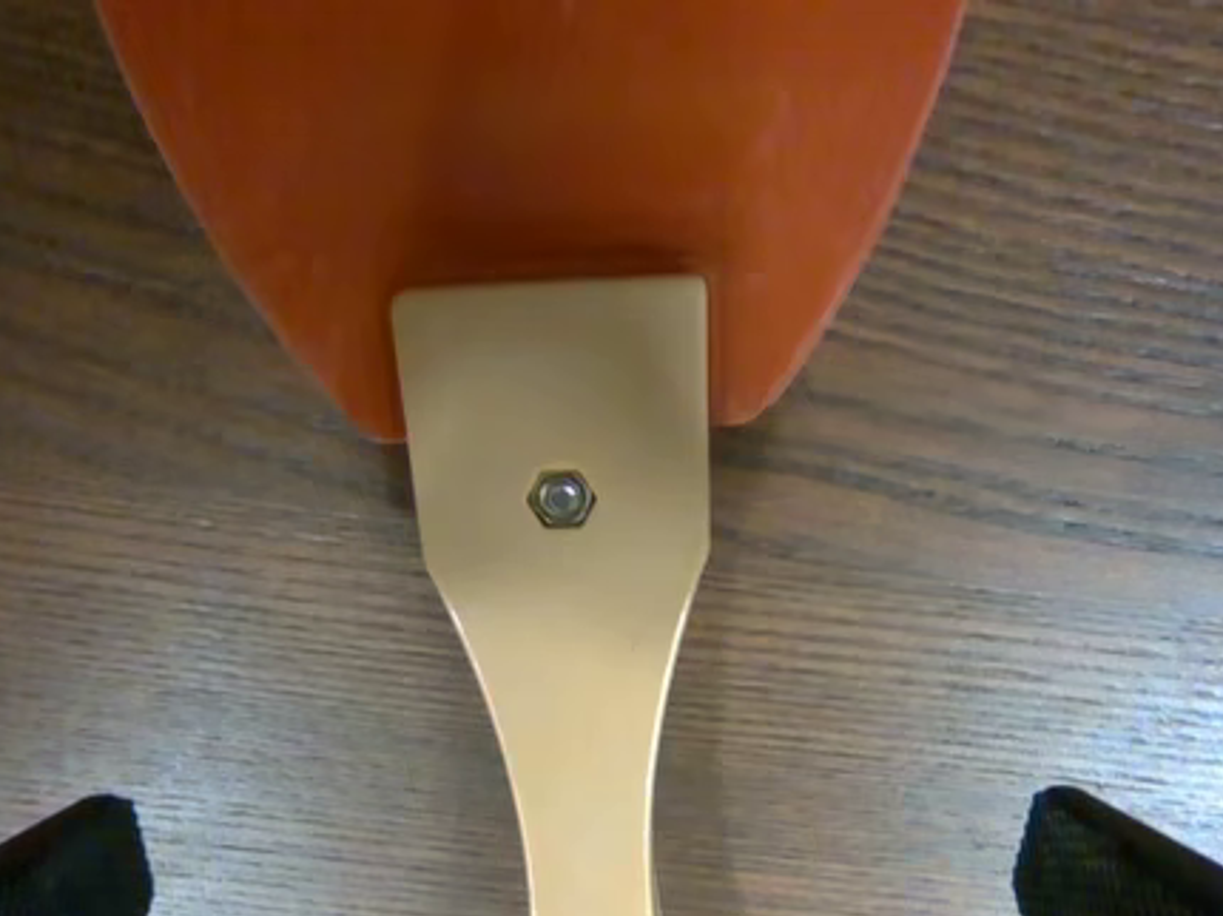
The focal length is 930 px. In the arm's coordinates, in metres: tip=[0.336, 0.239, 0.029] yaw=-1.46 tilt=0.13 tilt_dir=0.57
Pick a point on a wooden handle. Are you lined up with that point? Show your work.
Wooden handle: pixel (550, 371)
Going straight down, the gripper lands at: (591, 725)
Offset right in the picture ~ -0.005 m
Offset up in the picture ~ 0.045 m
Picture right, in the arm's axes = (cos(yaw), sin(yaw)) = (cos(-1.46), sin(-1.46)) = (0.111, -0.994)
Picture up, in the arm's axes = (-sin(yaw), cos(yaw)) = (0.994, 0.111)
Move = offset right * picture right + offset up * picture up = -0.005 * (0.111, -0.994) + 0.045 * (0.994, 0.111) = (0.044, 0.010) m
New position = tip + move = (0.336, 0.239) + (0.044, 0.010) = (0.380, 0.249) m
Length of the move = sqrt(0.044**2 + 0.010**2) = 0.045 m
Lined up (within 0.02 m)? 0.045 >= 0.02, so no
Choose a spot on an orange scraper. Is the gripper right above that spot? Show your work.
Orange scraper: pixel (544, 197)
Going straight down, the gripper lands at: (591, 725)
Offset right in the picture ~ -0.005 m
Offset up in the picture ~ 0.063 m
Picture right, in the arm's axes = (cos(yaw), sin(yaw)) = (cos(-1.46), sin(-1.46)) = (0.111, -0.994)
Picture up, in the arm's axes = (-sin(yaw), cos(yaw)) = (0.994, 0.111)
Move = offset right * picture right + offset up * picture up = -0.005 * (0.111, -0.994) + 0.063 * (0.994, 0.111) = (0.062, 0.012) m
New position = tip + move = (0.336, 0.239) + (0.062, 0.012) = (0.398, 0.251) m
Length of the move = sqrt(0.062**2 + 0.012**2) = 0.063 m
Lined up (within 0.02 m)? 0.063 >= 0.02, so no
